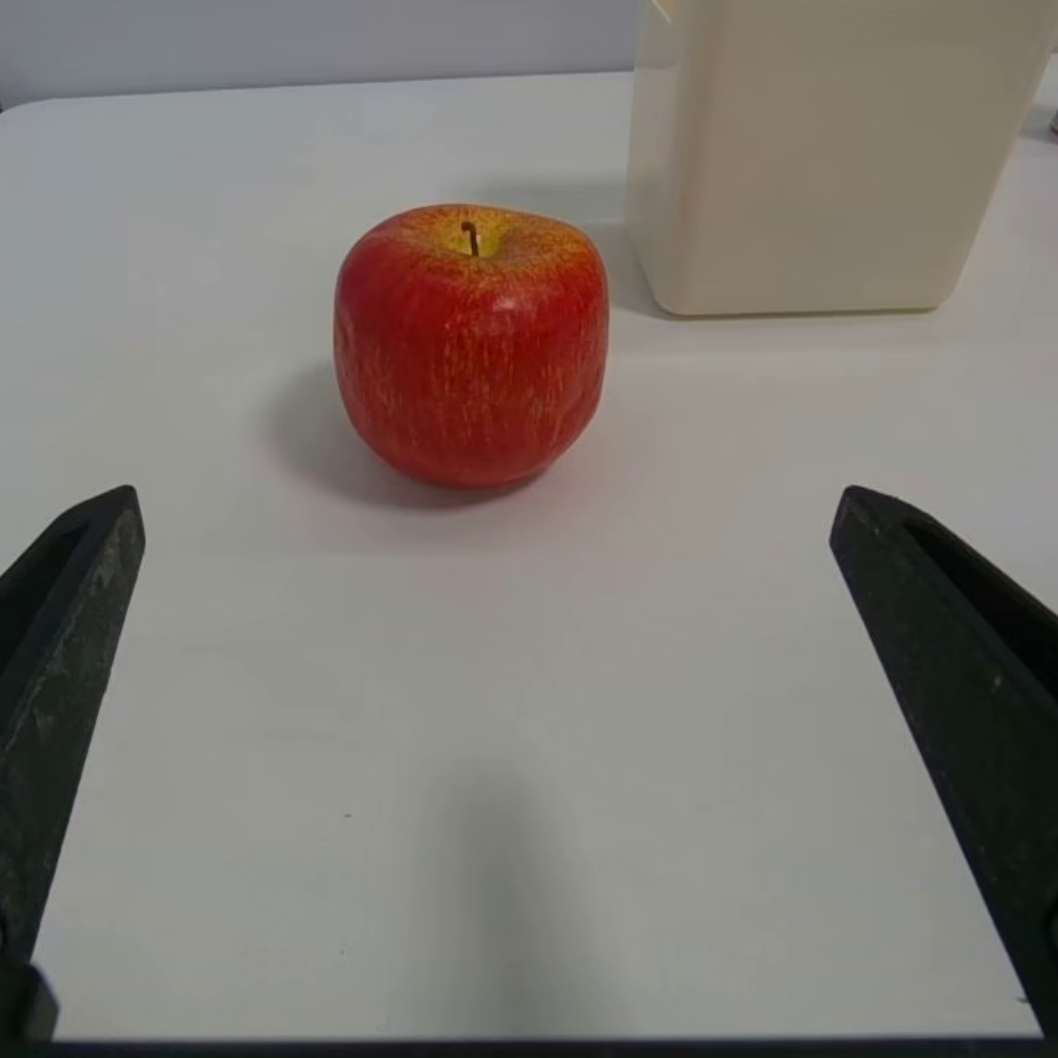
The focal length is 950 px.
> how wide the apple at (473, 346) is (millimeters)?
71
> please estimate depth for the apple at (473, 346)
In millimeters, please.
226
